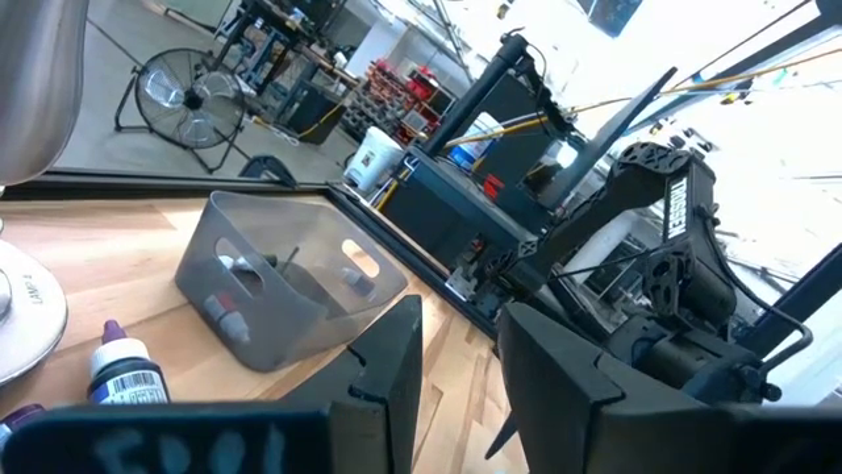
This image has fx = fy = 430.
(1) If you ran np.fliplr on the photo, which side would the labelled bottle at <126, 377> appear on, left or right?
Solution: right
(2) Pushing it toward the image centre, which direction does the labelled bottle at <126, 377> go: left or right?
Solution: right
